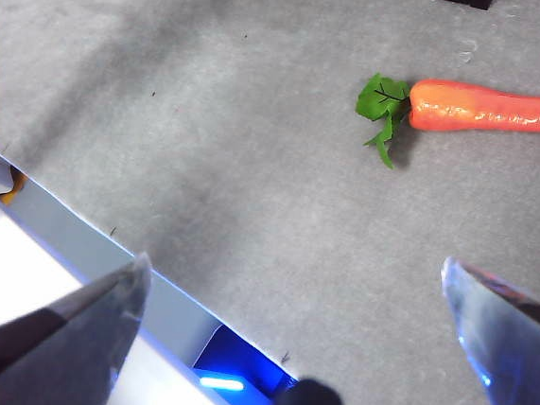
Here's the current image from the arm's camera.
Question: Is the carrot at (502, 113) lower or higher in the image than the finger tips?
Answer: In the image, the carrot at (502, 113) appears higher than the finger tips.

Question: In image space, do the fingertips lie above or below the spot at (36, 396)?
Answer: In the image, the fingertips are above the spot at (36, 396).

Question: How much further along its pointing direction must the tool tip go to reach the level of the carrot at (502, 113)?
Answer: The carrot at (502, 113): 200 mm.

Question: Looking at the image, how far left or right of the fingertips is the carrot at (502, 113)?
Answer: 150 mm to the right or so.

